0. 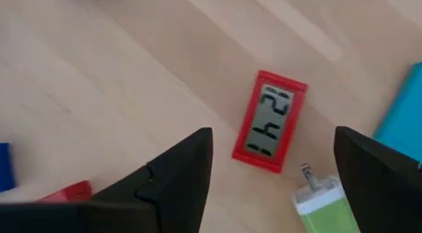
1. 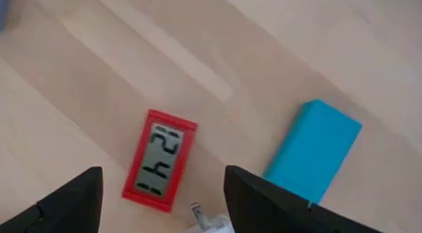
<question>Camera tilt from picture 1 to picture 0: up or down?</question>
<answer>down</answer>
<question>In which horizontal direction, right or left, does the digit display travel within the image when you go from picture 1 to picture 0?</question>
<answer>right</answer>
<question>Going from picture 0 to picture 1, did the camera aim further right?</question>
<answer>yes</answer>
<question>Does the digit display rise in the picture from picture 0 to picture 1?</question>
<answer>no</answer>
